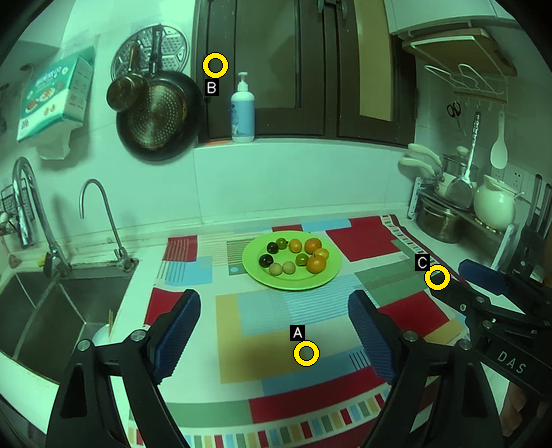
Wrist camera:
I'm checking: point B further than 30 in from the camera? nope
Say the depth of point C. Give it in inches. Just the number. 4.8
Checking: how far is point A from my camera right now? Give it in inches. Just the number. 10.7
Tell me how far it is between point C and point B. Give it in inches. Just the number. 24.5
